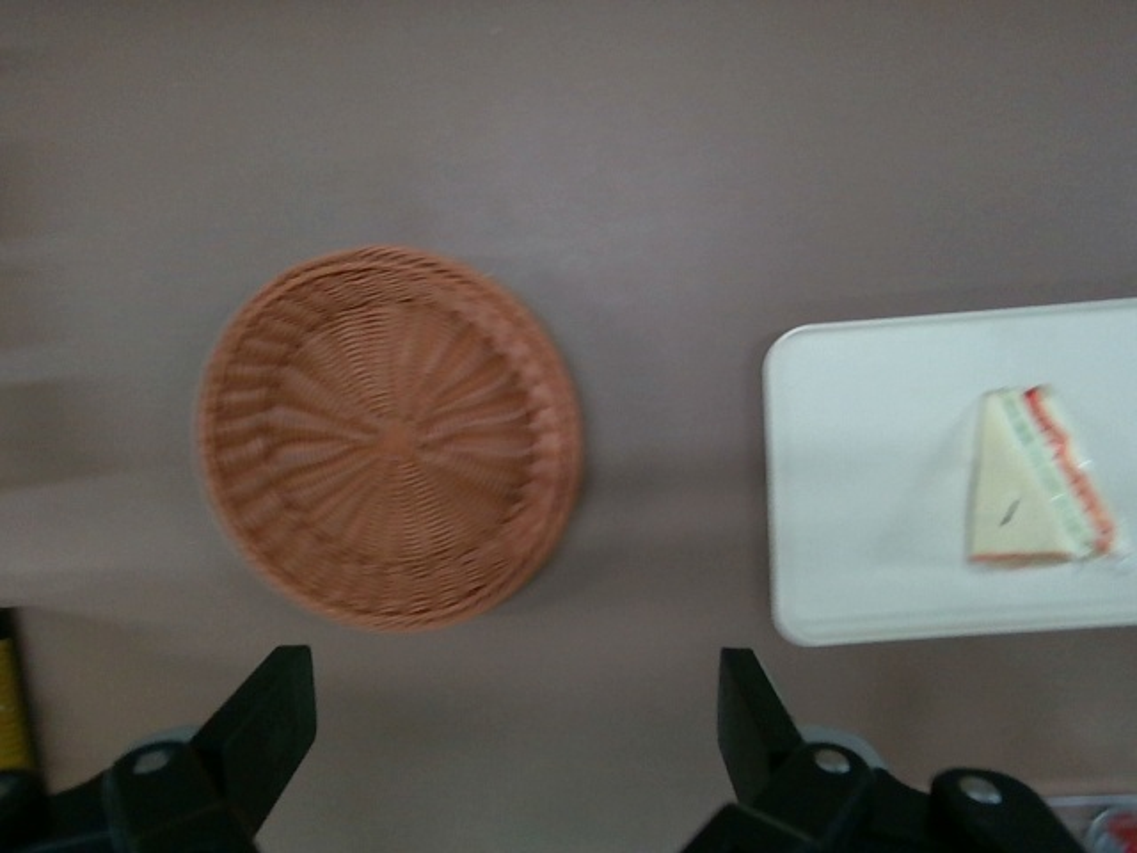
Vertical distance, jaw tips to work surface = 40.6 cm
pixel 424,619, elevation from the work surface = 5.4 cm
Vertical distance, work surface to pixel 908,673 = 0.0 cm
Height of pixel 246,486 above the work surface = 3.3 cm
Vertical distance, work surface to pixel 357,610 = 4.8 cm
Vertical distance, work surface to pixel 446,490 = 1.5 cm
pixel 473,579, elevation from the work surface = 3.9 cm
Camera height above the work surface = 56.0 cm
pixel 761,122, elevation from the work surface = 0.0 cm
